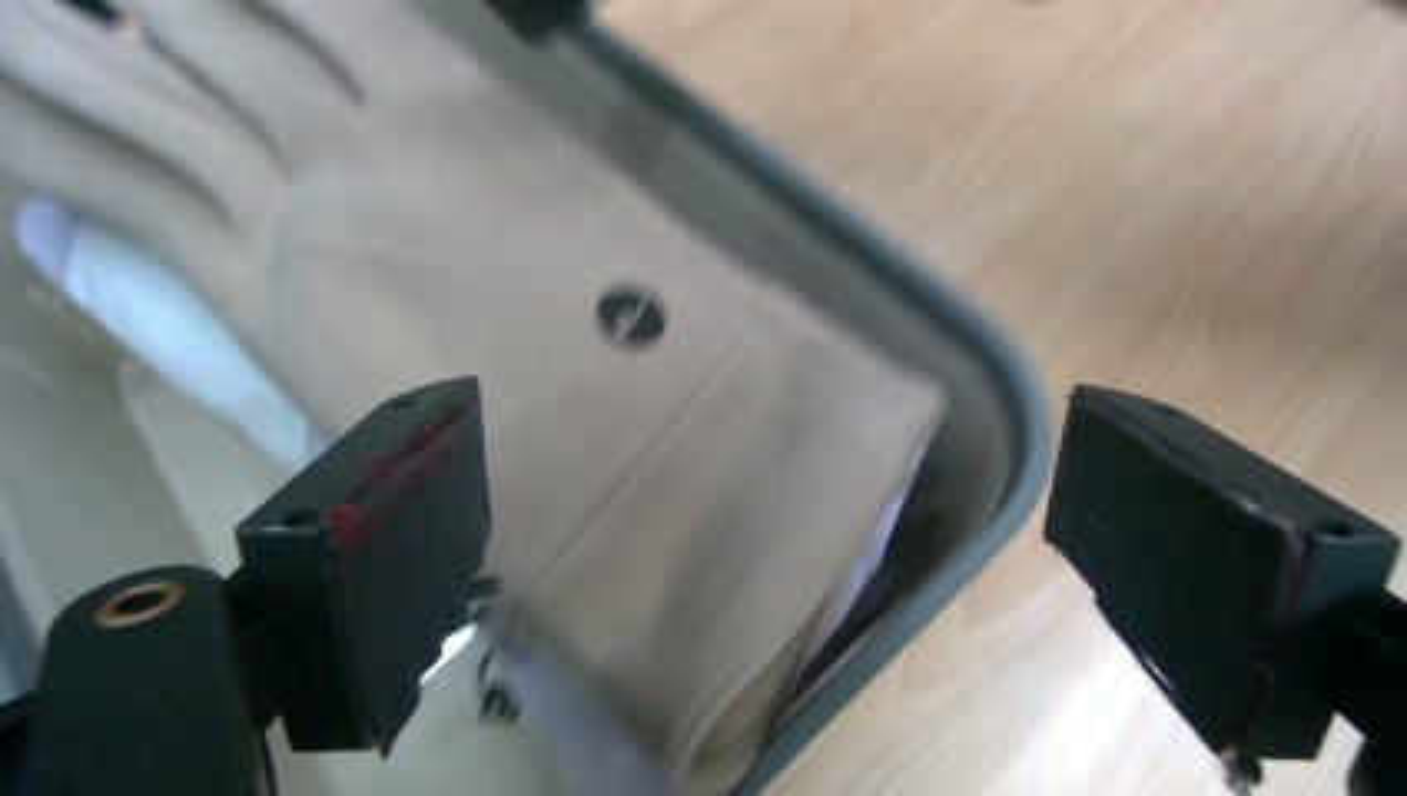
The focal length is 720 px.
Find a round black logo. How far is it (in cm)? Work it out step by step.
Location: (628, 310)
Edge pixels: (598, 316), (665, 316)
Size in the image = 665 - 598 = 67 px
Actual size ~ 1.4 cm
Depth = focal length * actual size / size in the image = 720 * 1.4 / 67 = 15.0 cm
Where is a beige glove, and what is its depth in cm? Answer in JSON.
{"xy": [406, 240], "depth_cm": 14.7}
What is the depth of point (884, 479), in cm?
12.9
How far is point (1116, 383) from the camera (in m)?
0.257
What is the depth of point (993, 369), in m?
0.162
